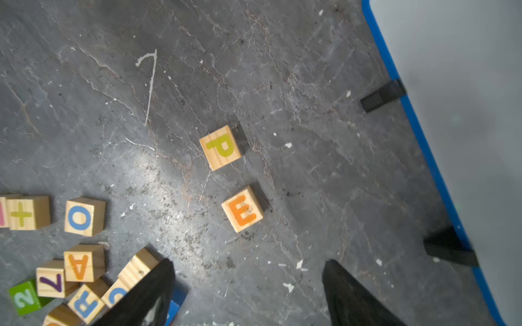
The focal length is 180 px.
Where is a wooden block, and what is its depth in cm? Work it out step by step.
Pixel: (218, 143)
Endpoints: (213, 132), (227, 163)
Size in pixels = √((227 − 213)² + (163 − 132)²) = 34 px
Physical size ≈ 2.9 cm
Depth = focal length × physical size / size in pixels = 180 × 2.9 / 34 = 15.4 cm
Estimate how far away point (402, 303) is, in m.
0.177
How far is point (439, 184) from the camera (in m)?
0.148
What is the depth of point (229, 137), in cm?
16.3
